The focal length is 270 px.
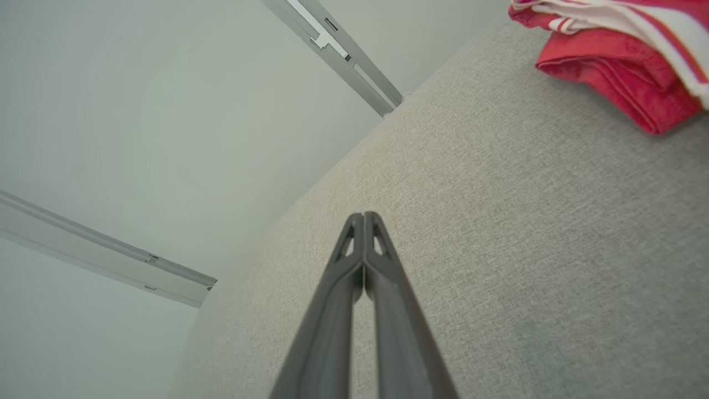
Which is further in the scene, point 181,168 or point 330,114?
point 181,168

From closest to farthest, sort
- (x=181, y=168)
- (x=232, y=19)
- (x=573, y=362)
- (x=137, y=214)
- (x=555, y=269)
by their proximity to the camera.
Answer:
(x=573, y=362)
(x=555, y=269)
(x=232, y=19)
(x=181, y=168)
(x=137, y=214)

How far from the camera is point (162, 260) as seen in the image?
3.455ft

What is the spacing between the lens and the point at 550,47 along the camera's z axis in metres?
0.19

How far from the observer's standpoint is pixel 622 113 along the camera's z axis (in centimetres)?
16.3

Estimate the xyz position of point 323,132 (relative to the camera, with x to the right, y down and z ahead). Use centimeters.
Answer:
(-8.9, -18.0, 76.6)

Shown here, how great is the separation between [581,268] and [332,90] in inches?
26.08

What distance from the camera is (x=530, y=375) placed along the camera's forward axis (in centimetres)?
13.5

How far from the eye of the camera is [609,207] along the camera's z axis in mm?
145

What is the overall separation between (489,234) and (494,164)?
0.06 metres

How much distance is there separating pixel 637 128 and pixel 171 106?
86.0 centimetres

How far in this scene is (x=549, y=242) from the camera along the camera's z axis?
0.517ft

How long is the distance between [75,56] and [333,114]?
0.62 m

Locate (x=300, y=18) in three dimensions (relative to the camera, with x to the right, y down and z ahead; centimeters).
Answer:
(-12.0, -39.4, 59.7)

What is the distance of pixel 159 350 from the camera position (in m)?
0.88

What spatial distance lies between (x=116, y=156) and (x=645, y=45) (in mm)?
1053

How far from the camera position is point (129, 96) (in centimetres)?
67.1

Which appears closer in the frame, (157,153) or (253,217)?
(157,153)

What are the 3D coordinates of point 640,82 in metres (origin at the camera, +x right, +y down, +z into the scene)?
(0.151, -0.061, 0.139)

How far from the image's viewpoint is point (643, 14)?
13.2 centimetres

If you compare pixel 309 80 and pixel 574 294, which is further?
pixel 309 80

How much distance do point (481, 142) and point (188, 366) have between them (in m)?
0.60

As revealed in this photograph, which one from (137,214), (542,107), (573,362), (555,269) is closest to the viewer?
(573,362)
